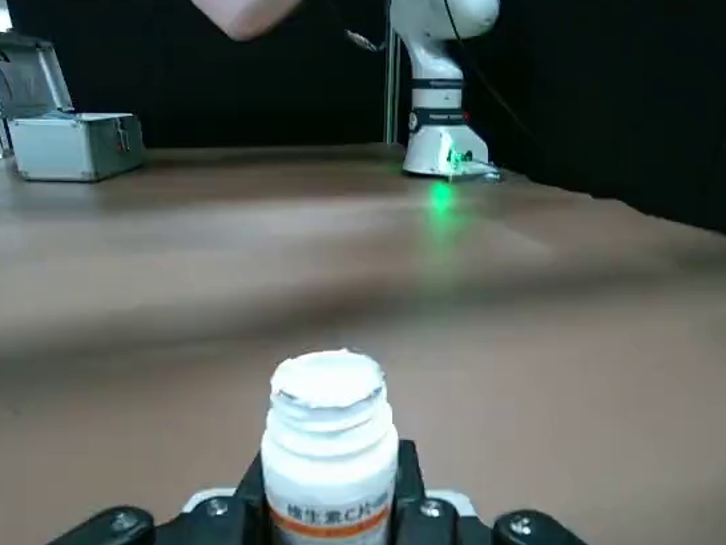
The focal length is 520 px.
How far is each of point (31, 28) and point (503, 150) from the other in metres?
1.267

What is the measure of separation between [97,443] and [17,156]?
0.976 meters

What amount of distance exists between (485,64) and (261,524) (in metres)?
1.261

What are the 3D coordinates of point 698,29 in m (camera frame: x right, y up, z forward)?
(0.501, 0.362, 0.777)

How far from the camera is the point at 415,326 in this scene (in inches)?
17.82

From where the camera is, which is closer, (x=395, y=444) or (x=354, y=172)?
(x=395, y=444)

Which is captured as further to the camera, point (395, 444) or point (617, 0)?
point (617, 0)

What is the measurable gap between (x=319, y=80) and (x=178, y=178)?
749 mm

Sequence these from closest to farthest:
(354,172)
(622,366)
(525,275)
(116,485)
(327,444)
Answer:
(327,444) → (116,485) → (622,366) → (525,275) → (354,172)

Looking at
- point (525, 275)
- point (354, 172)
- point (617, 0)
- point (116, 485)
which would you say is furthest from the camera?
point (354, 172)

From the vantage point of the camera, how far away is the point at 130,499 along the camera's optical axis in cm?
25.8

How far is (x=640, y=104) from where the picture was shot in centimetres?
88.3

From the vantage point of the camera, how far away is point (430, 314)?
0.478 metres

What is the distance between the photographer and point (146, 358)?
393 millimetres

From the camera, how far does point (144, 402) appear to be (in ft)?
1.114

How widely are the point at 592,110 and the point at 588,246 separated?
0.425 m

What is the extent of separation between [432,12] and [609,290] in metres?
0.758

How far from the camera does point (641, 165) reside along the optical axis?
2.931 ft

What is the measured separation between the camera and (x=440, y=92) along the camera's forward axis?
44.24 inches

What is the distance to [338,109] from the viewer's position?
1740 mm

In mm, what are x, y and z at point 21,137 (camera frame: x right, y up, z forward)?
(-674, 266, 1032)

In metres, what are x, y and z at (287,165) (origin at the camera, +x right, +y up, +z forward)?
(-0.187, 0.266, 1.304)

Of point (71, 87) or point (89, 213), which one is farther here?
point (71, 87)
